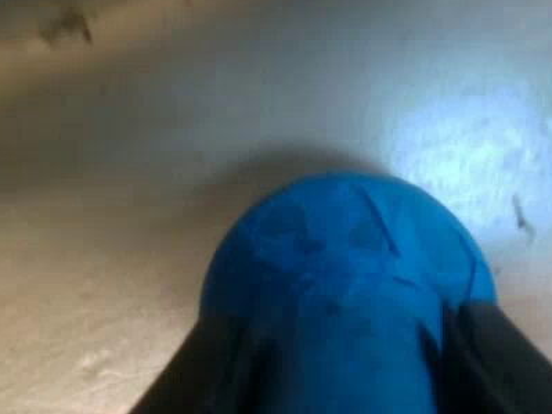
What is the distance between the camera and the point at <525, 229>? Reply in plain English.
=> About 16.6 centimetres.
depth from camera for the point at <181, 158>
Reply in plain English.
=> The point at <181, 158> sits about 16.3 centimetres away.
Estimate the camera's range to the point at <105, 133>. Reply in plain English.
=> Approximately 16.3 centimetres.
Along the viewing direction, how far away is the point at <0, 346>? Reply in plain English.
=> 16.7 centimetres, roughly.
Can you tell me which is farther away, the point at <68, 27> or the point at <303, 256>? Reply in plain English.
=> It would be the point at <68, 27>.
